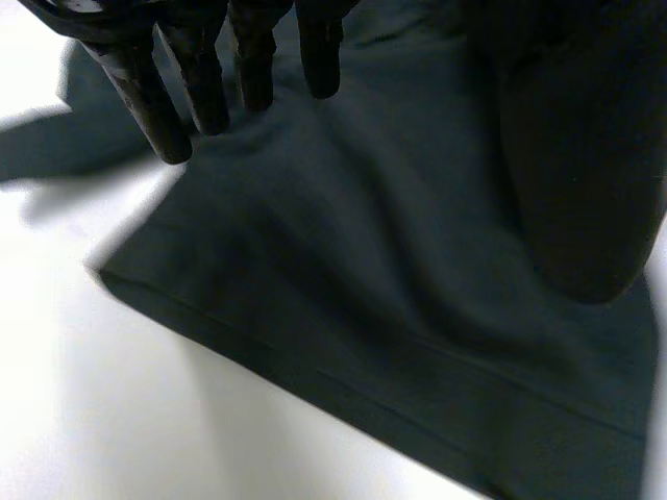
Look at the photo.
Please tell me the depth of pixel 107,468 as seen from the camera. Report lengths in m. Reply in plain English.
The estimated depth of pixel 107,468 from the camera is 0.219 m.
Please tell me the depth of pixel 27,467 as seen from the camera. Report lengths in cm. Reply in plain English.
Relative to the camera, pixel 27,467 sits at a depth of 21.7 cm.
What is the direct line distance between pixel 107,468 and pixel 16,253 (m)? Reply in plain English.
The straight-line distance between pixel 107,468 and pixel 16,253 is 0.160 m.
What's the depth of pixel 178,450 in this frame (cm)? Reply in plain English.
From the lens, pixel 178,450 is about 22.4 cm away.
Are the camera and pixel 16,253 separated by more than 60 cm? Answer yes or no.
no
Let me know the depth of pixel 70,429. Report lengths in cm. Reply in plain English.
Seen from the camera, pixel 70,429 lies at a depth of 22.7 cm.
